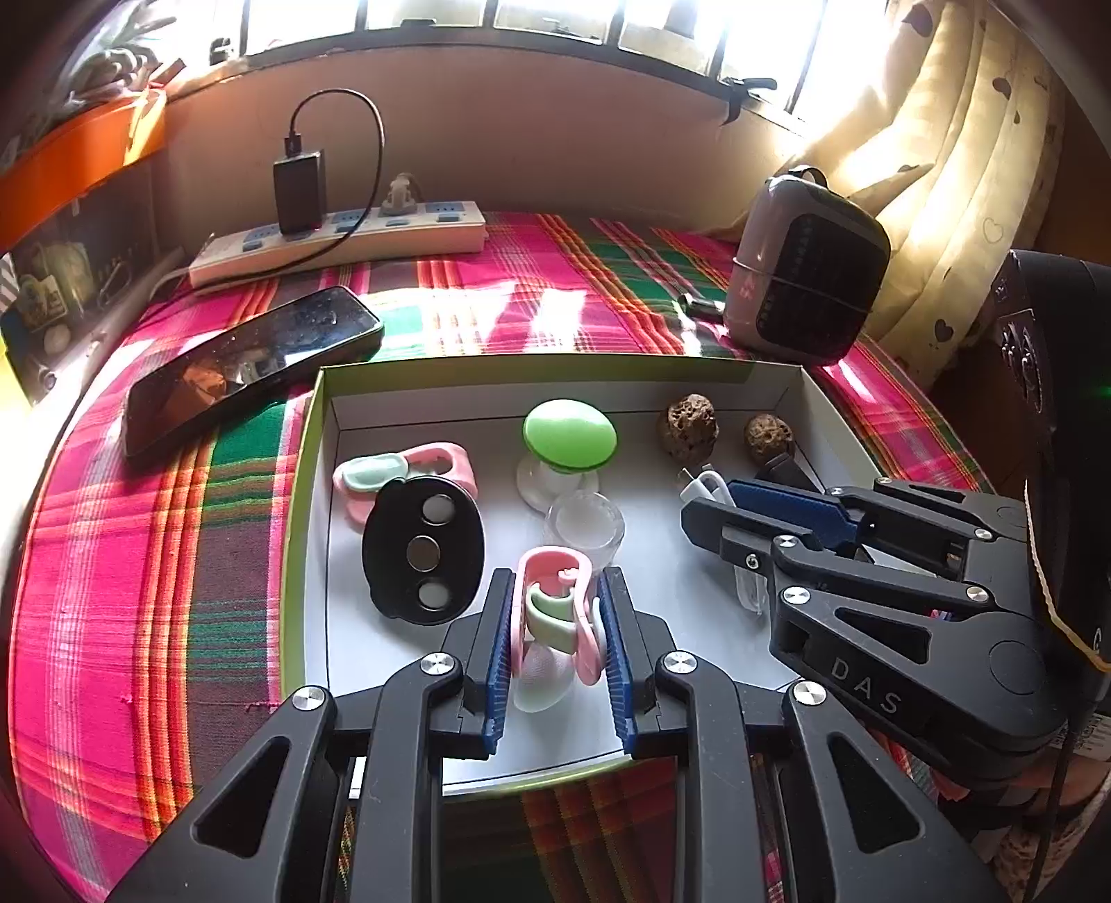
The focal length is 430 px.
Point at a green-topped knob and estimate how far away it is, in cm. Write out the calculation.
Location: (573, 437)
Edge pixels: (523, 436), (616, 436)
Size in pixels = 616 − 523 = 93 px
Physical size ≈ 3.3 cm
Distance from the camera = focal length × physical size / size in pixels = 430 × 3.3 / 93 = 15.3 cm
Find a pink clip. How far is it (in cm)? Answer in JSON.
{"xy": [557, 569], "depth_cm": 12.2}
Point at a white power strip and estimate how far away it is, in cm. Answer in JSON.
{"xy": [445, 227], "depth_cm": 28.5}
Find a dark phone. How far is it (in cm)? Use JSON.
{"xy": [221, 377], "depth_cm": 16.8}
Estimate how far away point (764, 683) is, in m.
0.130
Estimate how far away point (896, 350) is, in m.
0.659
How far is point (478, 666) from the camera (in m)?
0.077
